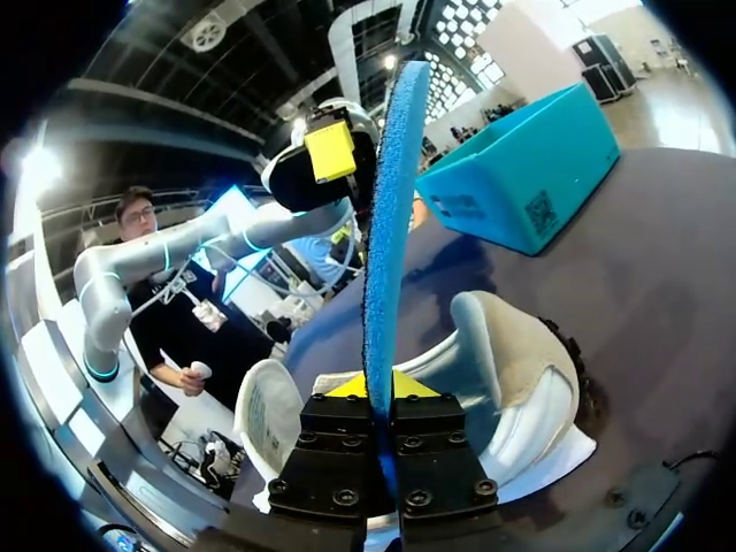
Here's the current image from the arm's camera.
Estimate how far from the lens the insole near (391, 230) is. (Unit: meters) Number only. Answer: 0.066
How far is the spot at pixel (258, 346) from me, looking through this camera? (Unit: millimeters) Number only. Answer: 850
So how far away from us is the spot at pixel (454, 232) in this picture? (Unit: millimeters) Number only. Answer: 514
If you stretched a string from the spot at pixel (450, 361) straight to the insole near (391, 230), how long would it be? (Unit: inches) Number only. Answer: 3.4
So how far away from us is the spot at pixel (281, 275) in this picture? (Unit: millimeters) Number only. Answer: 4586
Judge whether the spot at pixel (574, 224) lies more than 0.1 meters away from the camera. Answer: Yep
